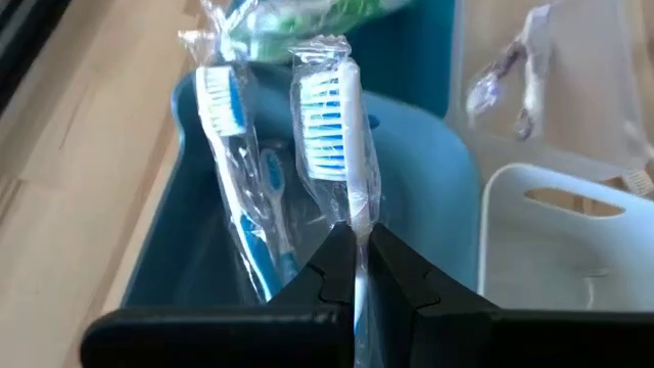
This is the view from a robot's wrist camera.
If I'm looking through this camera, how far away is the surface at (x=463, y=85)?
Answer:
0.187 meters.
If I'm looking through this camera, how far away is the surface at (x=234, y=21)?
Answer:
0.150 meters.
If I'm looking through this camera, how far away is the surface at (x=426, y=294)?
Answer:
0.062 meters.
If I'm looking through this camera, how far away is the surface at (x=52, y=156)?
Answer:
0.195 meters.
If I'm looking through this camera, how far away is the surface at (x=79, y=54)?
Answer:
0.217 meters.
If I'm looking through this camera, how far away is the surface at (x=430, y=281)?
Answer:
0.067 meters.
